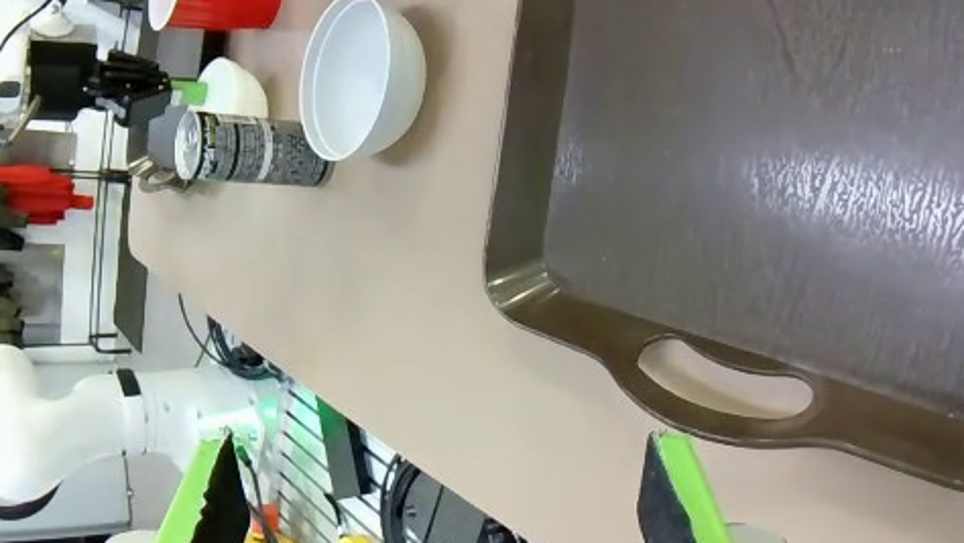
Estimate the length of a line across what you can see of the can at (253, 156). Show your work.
Physical size ≈ 4.7 cm
Edge pixels: (252, 181), (256, 118)
Size in the image = √((256 − 252)² + (181 − 118)²) = 63 px
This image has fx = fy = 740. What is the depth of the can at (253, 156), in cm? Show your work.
Distance from the camera = focal length × physical size / size in the image = 740 × 4.7 / 63 = 55.2 cm
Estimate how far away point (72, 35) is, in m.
0.611
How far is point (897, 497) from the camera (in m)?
0.236
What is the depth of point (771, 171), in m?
0.287
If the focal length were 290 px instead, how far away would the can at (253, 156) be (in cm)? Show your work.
Distance from the camera = focal length × physical size / size in the image = 290 × 4.7 / 63 = 21.6 cm
